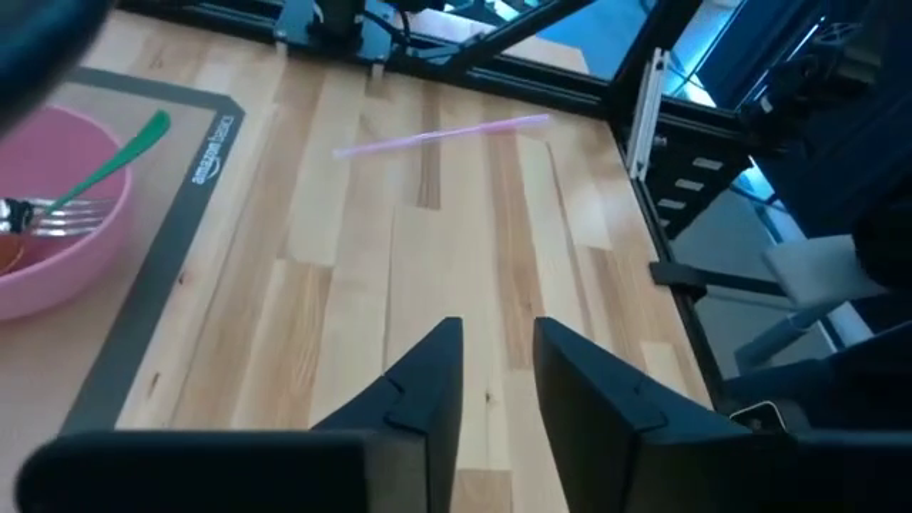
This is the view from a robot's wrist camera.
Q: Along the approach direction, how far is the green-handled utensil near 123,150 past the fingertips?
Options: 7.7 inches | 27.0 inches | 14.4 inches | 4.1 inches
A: 7.7 inches
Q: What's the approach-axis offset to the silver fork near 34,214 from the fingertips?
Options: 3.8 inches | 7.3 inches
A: 7.3 inches
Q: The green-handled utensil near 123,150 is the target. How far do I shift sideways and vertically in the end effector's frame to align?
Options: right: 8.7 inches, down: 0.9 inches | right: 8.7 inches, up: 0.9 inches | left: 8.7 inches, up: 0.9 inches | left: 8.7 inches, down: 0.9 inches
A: left: 8.7 inches, up: 0.9 inches
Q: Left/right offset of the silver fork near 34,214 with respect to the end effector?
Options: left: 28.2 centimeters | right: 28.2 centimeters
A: left: 28.2 centimeters
